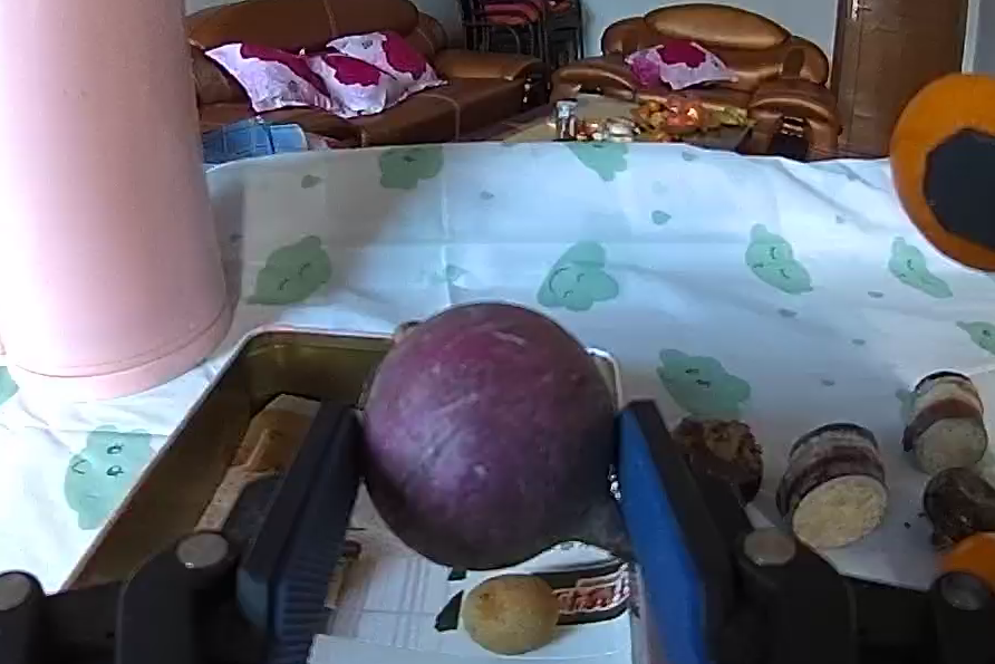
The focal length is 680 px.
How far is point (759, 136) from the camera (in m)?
3.005
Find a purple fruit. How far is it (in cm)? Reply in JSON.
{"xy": [491, 411], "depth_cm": 10.3}
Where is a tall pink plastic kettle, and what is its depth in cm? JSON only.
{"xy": [88, 260], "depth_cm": 27.4}
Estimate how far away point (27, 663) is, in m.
0.051
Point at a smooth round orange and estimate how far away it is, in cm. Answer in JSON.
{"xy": [967, 98], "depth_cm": 10.2}
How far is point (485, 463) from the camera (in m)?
0.101
